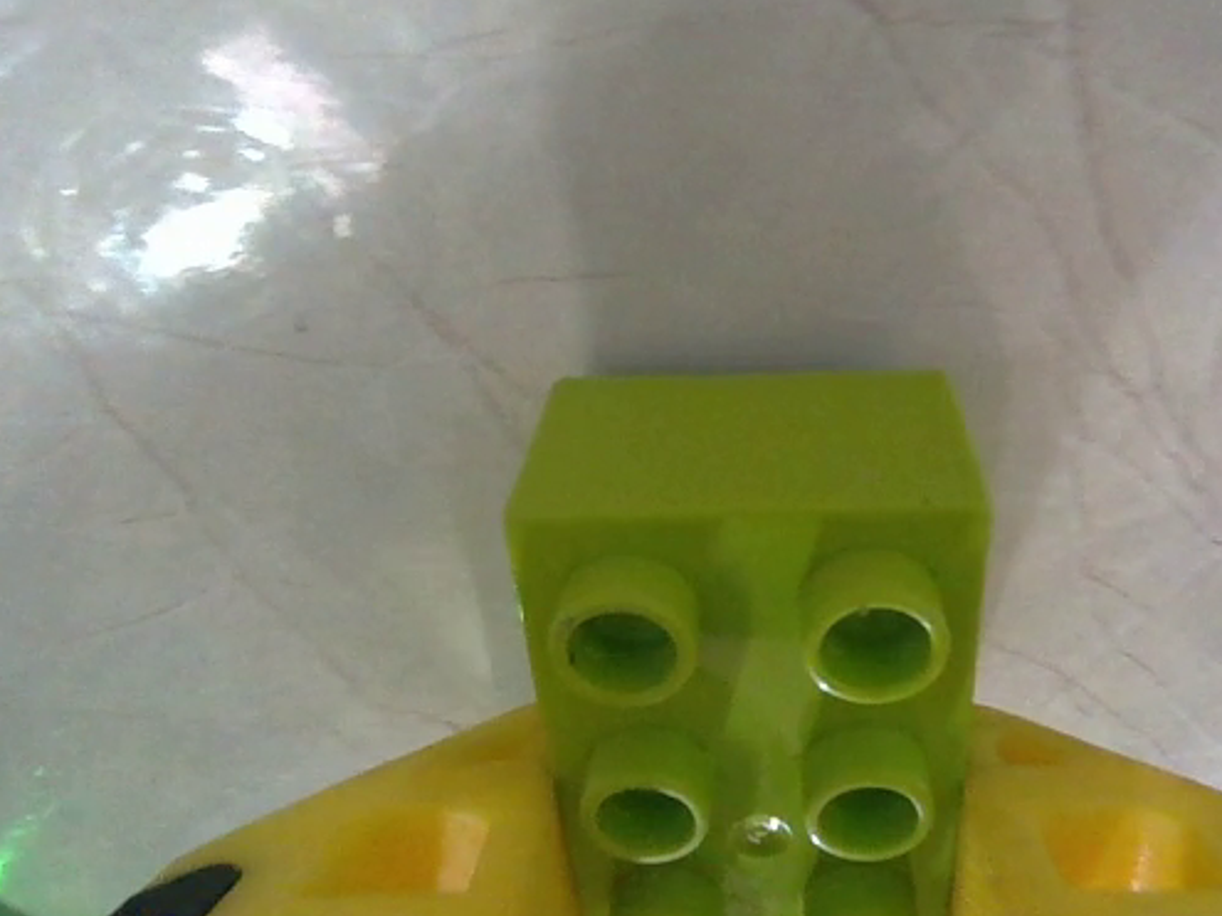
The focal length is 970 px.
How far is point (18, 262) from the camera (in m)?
0.074
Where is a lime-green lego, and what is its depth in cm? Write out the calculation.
Pixel: (749, 551)
Endpoints: (536, 677), (971, 677)
Apparent span = 971 - 536 = 435 px
Actual span ~ 3.1 cm
Depth = focal length * actual span / apparent span = 970 * 3.1 / 435 = 6.9 cm
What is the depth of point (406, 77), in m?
0.070
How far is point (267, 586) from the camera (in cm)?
8.9
